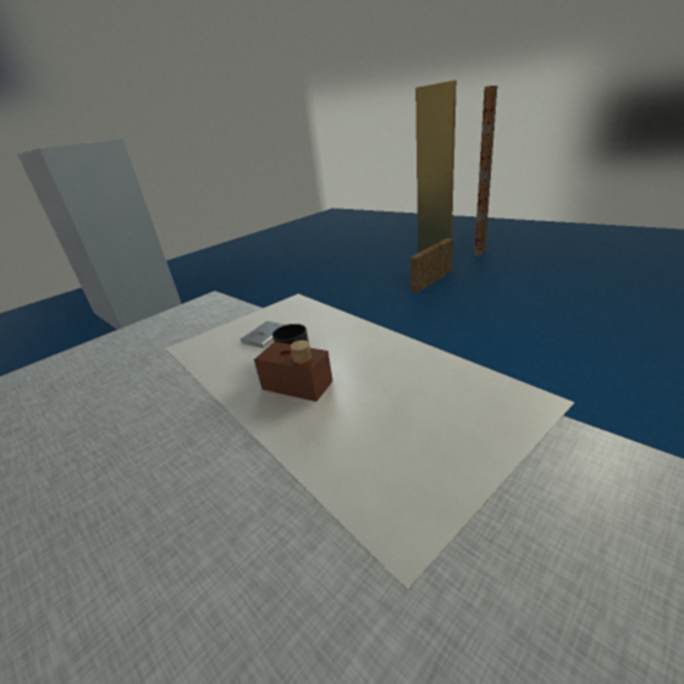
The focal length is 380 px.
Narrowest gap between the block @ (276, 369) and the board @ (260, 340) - 9.5 centimetres
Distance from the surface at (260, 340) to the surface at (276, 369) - 18.0 centimetres
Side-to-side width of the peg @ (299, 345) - 2.7 centimetres
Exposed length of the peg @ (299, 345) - 2.3 centimetres
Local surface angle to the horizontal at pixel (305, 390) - 90°
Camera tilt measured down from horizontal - 30°
